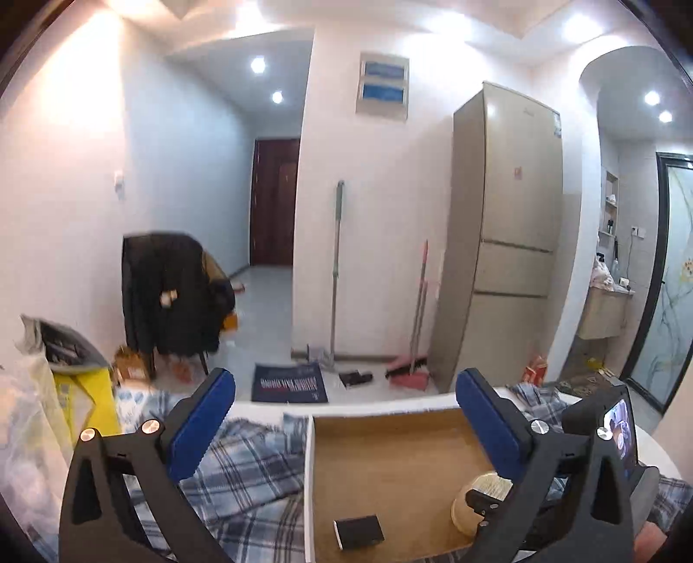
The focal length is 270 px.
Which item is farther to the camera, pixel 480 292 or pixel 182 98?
pixel 182 98

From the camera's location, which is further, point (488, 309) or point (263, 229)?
point (263, 229)

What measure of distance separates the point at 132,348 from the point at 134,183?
1180mm

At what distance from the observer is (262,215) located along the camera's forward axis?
4.018 m

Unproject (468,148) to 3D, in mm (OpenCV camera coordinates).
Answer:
(648, -764, 1159)

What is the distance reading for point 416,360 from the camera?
67.09 inches

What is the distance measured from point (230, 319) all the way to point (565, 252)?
99.34 inches

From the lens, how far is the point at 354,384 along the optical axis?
1558 millimetres

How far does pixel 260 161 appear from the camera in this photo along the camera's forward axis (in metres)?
3.768

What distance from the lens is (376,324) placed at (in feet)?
5.620

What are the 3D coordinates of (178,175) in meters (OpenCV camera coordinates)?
(-1.549, -1.079, 1.928)

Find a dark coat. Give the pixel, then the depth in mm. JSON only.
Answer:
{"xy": [168, 295], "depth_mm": 1103}

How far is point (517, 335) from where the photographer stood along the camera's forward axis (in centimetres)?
123.4

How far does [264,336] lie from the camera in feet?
6.759

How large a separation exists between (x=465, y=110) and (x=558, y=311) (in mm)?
1345

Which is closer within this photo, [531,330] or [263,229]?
[531,330]

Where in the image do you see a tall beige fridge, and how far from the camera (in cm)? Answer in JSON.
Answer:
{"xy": [507, 225], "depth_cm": 106.1}

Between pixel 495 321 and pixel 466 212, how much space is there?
582 mm

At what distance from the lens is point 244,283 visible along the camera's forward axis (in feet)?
10.997
